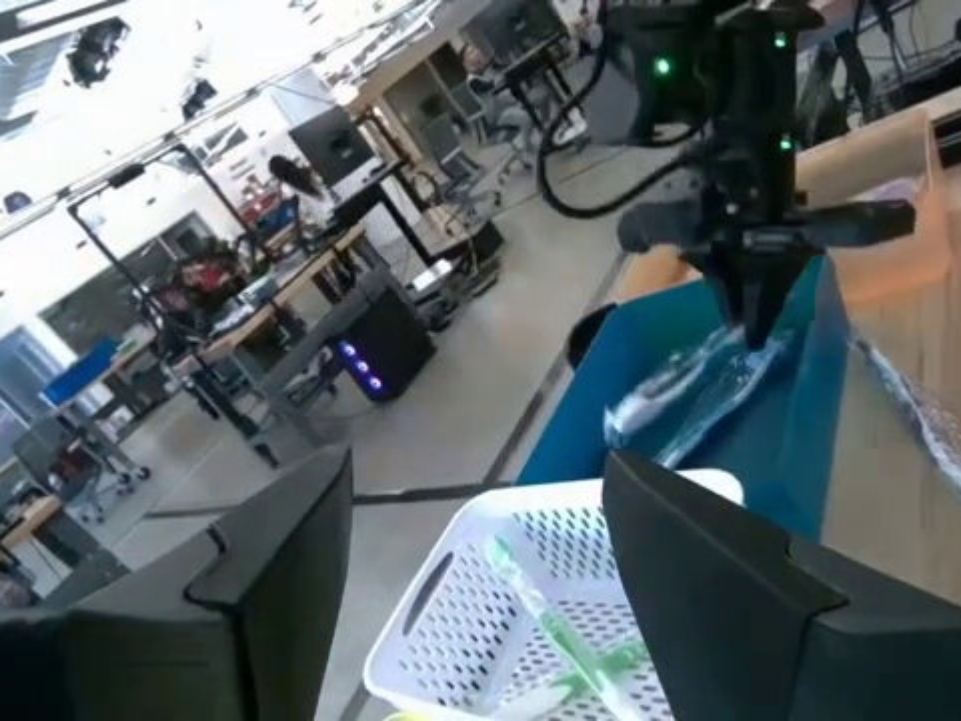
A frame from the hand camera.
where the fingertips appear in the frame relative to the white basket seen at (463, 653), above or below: Above.
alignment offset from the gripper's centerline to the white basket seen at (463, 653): 7 millimeters right, 254 millimeters down.
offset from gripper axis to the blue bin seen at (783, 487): 169 millimeters right, 117 millimeters down.
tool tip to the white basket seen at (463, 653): 338 millimeters.
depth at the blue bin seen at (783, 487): 331 millimeters.
